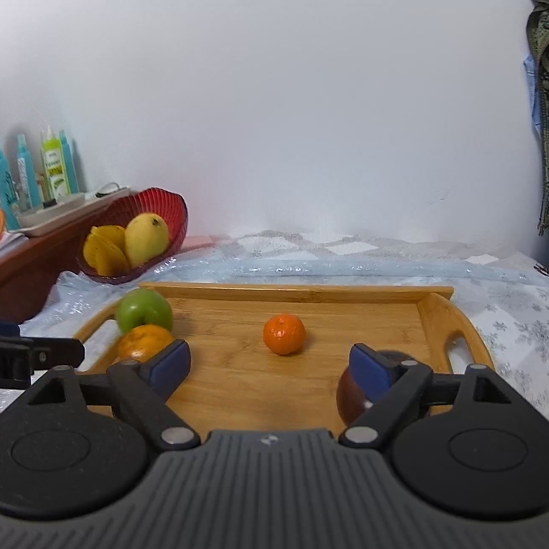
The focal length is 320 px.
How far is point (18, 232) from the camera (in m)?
0.46
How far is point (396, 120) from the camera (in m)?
0.50
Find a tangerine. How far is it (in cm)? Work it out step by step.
Pixel: (285, 330)
Opposite edges: (263, 342), (304, 326)
Size in the image = √((304 - 263)² + (342 - 326)²) = 44 px
Physical size ≈ 3.7 cm
Distance from the camera = focal length × physical size / size in the image = 320 × 3.7 / 44 = 26.9 cm
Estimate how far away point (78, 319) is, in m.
0.37
